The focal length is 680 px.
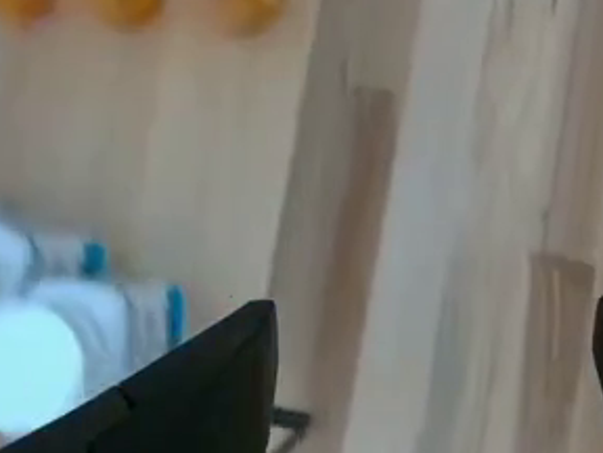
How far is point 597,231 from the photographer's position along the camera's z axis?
1.286 feet

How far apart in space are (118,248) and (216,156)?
0.186ft

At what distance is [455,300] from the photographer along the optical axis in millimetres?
407

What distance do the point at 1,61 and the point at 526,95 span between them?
286 mm

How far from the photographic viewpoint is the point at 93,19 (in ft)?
0.992

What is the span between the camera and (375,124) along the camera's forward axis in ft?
1.389

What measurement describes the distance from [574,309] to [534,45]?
0.537 feet

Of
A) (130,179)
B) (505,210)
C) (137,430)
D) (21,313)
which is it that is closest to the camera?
(137,430)

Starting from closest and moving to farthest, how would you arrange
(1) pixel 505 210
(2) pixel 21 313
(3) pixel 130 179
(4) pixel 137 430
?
(4) pixel 137 430 → (2) pixel 21 313 → (3) pixel 130 179 → (1) pixel 505 210

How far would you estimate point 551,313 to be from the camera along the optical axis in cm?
39.5

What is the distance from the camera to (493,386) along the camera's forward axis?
1.312ft

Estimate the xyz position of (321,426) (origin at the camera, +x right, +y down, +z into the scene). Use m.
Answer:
(0.013, 0.123, 0.420)

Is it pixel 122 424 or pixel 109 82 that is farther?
pixel 109 82

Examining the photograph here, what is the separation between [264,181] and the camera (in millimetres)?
284

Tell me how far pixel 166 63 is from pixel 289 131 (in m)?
0.062

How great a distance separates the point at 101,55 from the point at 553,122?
26.0 cm

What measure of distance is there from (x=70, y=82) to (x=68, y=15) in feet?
0.098

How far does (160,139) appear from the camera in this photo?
0.964 ft

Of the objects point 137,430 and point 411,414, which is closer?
point 137,430

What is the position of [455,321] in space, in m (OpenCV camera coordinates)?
(0.094, 0.058, 0.407)

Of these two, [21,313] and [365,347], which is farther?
[365,347]

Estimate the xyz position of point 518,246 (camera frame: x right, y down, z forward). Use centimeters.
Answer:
(13.2, 1.2, 40.1)

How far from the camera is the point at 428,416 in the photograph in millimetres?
407
